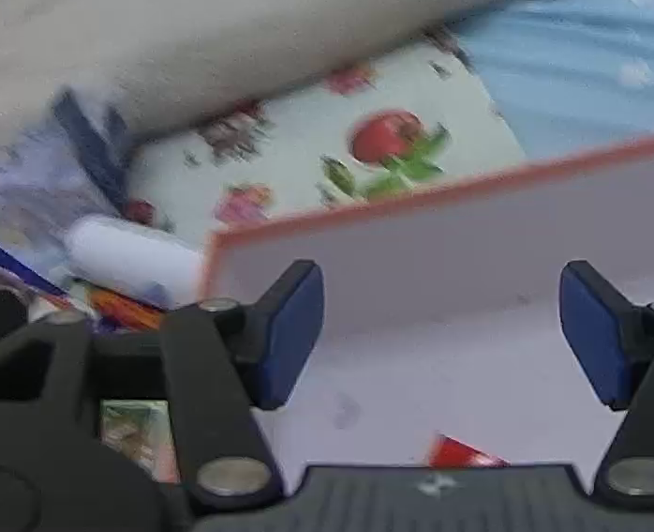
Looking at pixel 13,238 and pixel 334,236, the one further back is pixel 13,238.
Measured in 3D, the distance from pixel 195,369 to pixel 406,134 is 52.8 cm.
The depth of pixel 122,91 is 64.5 cm.
